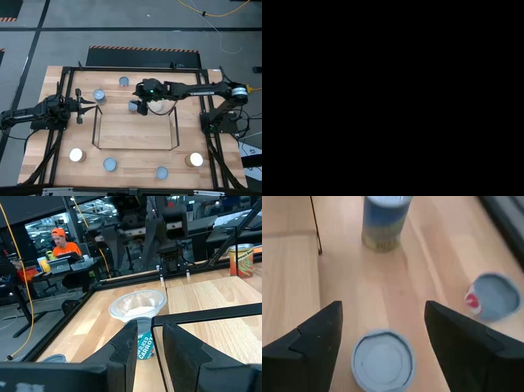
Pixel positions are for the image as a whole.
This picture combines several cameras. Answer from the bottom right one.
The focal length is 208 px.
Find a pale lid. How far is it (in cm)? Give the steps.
Pixel: (384, 360)
Edge pixels: (352, 361), (414, 361)
Size in pixels = 414 − 352 = 62 px
True size ≈ 6.2 cm
Depth = focal length × true size / size in pixels = 208 × 6.2 / 62 = 20.8 cm
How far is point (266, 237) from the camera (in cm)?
29.4
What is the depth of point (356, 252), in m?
0.347
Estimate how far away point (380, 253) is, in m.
0.347
